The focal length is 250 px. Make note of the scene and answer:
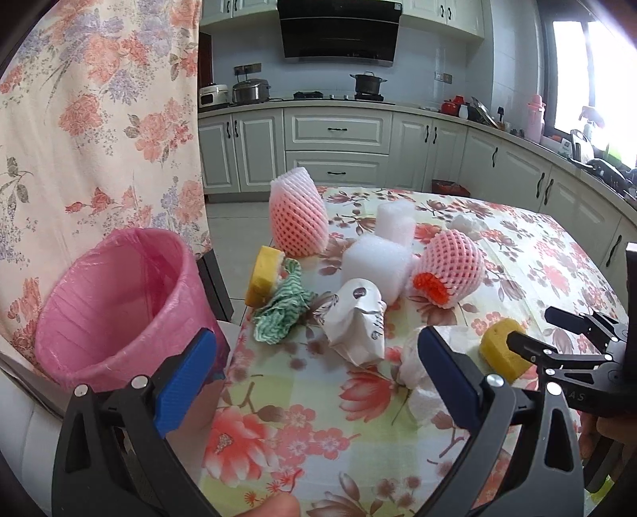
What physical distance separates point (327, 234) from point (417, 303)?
153 millimetres

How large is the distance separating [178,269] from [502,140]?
1.591 m

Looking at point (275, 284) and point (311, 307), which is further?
point (311, 307)

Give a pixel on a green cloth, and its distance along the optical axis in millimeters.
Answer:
[282, 314], 241 millimeters

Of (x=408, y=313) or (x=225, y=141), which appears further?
(x=225, y=141)

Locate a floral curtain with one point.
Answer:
[99, 119]

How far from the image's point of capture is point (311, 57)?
153.0 cm

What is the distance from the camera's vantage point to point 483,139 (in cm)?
117.0

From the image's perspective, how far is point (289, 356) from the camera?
0.229 metres

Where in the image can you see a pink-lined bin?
[119, 306]

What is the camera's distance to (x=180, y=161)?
509mm

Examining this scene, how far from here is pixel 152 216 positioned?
433 millimetres

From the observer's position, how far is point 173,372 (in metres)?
0.072

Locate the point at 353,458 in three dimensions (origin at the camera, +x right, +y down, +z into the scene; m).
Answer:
(0.030, 0.158, 0.149)

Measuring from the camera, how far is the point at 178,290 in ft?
0.623

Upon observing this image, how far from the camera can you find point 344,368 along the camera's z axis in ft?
0.712

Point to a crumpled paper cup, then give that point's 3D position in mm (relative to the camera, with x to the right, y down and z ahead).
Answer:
(358,322), at (37, 53, 212)

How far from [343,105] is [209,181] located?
118.8 centimetres

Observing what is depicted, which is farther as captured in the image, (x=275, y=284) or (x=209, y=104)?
(x=209, y=104)

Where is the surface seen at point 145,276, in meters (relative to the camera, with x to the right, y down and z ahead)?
(-0.265, 0.022, 0.314)

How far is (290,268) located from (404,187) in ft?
5.472
